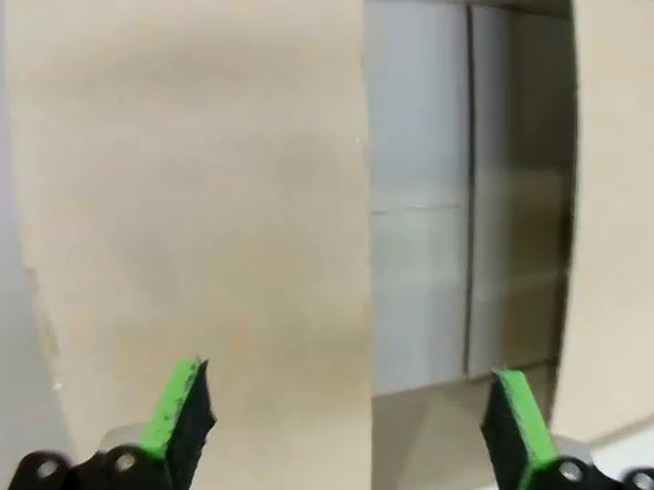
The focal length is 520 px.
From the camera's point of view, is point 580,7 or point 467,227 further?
point 467,227

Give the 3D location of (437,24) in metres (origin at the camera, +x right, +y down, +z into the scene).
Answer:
(0.064, -0.129, 0.278)

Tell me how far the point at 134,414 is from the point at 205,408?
71 millimetres

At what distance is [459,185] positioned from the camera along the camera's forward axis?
0.31 meters

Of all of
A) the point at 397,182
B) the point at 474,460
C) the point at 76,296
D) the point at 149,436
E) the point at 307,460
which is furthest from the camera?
the point at 397,182

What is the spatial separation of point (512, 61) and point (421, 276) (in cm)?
14.6

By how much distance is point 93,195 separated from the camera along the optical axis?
0.542ft

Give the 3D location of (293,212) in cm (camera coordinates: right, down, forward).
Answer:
(-1.2, -1.2, 18.3)

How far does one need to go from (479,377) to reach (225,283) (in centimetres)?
22.7

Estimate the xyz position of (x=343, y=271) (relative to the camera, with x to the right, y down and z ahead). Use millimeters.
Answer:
(6, 10, 193)

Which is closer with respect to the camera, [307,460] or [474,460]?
[307,460]

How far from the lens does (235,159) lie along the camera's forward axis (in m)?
0.17

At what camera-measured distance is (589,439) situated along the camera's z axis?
25.5 centimetres

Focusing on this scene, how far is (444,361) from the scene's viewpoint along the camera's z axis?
33.5cm

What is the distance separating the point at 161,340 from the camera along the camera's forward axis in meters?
0.18

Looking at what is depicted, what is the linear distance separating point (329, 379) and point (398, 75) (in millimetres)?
175

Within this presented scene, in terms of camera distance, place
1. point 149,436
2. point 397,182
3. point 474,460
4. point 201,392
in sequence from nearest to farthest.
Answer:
point 149,436 < point 201,392 < point 474,460 < point 397,182

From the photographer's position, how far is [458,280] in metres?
0.32

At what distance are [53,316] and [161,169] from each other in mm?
69

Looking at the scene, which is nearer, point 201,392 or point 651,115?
point 201,392

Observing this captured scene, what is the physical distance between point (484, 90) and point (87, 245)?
0.776 ft

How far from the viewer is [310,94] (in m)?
0.17

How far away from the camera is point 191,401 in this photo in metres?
0.13
